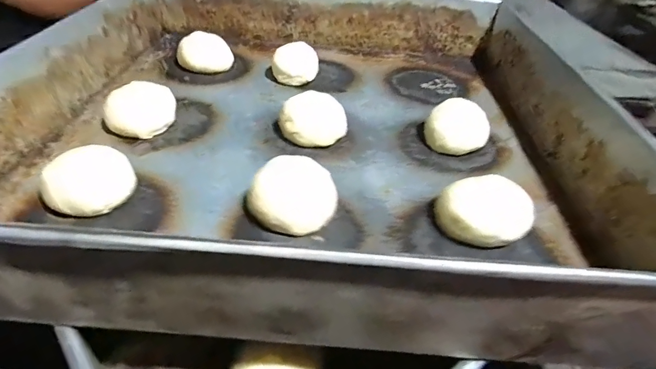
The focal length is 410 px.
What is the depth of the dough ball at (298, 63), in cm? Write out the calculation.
Edge pixels: (271, 64), (319, 64)
Physical size ~ 4.9 cm
Size in pixels = 319 - 271 = 48 px
Distance = focal length * physical size / size in pixels = 410 * 4.9 / 48 = 41.9 cm
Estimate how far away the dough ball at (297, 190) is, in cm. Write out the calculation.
Edge pixels: (245, 195), (338, 195)
Physical size ~ 5.9 cm
Size in pixels = 338 - 245 = 93 px
Distance = focal length * physical size / size in pixels = 410 * 5.9 / 93 = 26.0 cm
